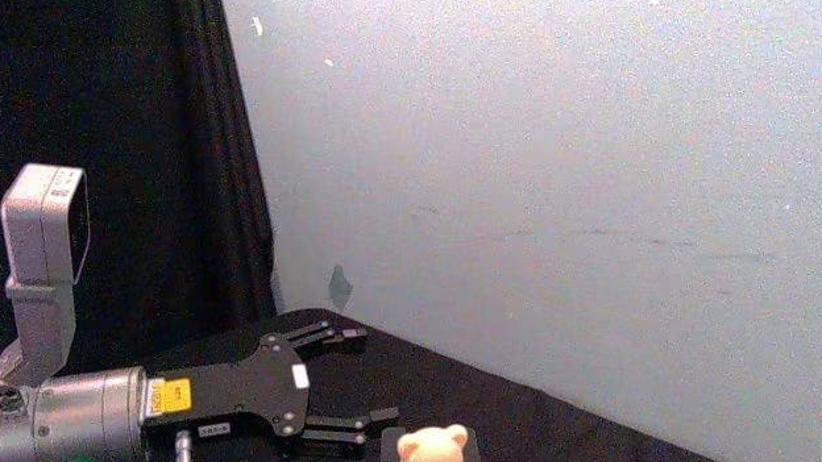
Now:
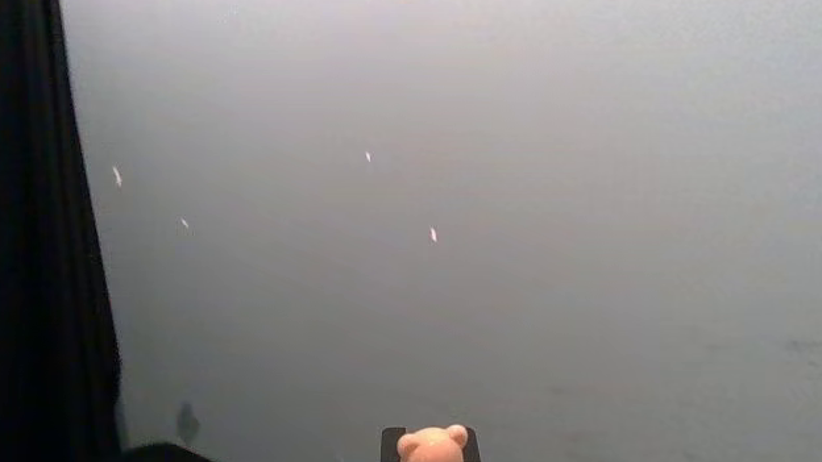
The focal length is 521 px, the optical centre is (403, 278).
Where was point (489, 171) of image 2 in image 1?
out of view
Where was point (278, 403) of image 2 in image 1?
[435, 254]
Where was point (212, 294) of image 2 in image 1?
[361, 138]
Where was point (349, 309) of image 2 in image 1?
[526, 128]
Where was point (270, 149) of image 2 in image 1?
out of view
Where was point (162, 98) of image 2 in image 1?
out of view
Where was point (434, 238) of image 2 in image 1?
[655, 2]
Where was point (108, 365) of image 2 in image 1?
[261, 231]
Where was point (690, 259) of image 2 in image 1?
out of view
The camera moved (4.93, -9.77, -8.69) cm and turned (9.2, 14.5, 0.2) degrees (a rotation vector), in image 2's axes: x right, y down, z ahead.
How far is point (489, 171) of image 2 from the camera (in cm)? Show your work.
Same point in image 1: out of view, so can't triangulate
Depth by eye ≈ 47.9 cm
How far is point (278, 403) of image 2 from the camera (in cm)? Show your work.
Same point in image 1: (435, 254)
Lens distortion: small
Without the rotation = (435, 254) rotated by (-9.2, -14.5, -0.2) degrees = (301, 339)
Parallax in y = 339 - 403 = -64 px
Pixels from centre = 339 - 278 = 61 px
Depth = (focal length * move down - pixels from centre * move ahead) / parallax = (521 * (-9.77) - 61 * (-8.69)) / (-64) = (-5090.17 - (-530.09)) / (-64) = -4560.08 / (-64) = 71.3 cm
